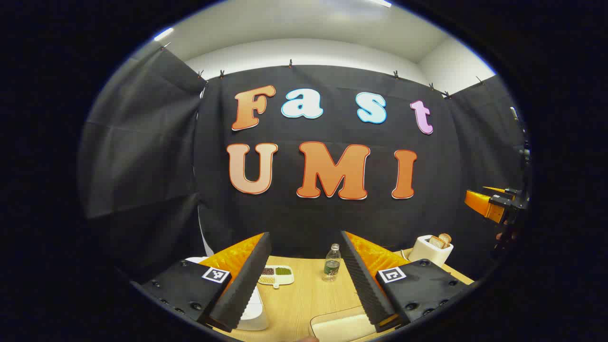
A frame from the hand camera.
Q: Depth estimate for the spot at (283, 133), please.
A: 0.80 m.
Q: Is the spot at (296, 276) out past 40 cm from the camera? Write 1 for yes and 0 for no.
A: 1
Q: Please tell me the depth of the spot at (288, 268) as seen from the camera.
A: 0.59 m.
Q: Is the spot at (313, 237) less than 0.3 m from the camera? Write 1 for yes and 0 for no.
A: 0
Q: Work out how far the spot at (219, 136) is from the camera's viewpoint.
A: 0.87 m.
